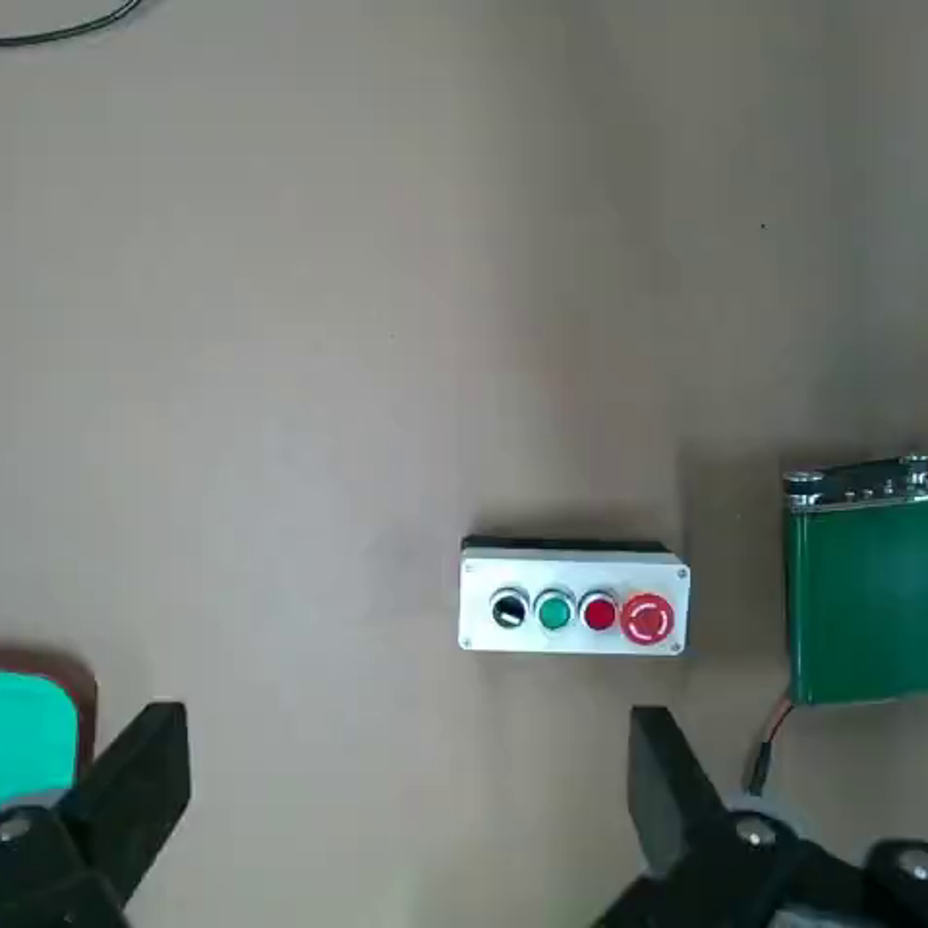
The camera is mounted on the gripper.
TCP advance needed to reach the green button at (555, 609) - 38 centimeters
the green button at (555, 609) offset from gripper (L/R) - 8 centimeters to the right
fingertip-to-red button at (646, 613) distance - 41 centimeters
